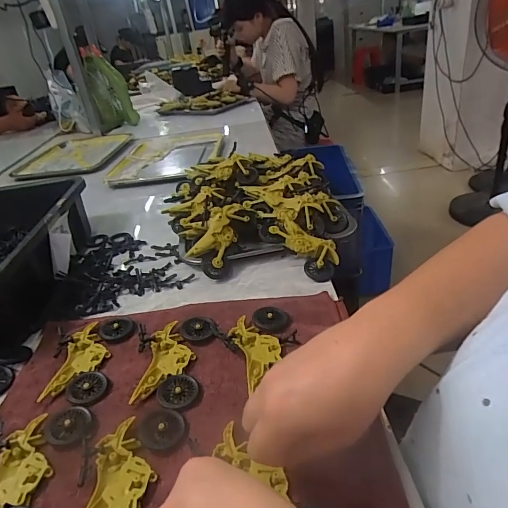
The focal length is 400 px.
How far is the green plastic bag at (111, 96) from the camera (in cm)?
147.9
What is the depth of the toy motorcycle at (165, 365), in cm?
39.8
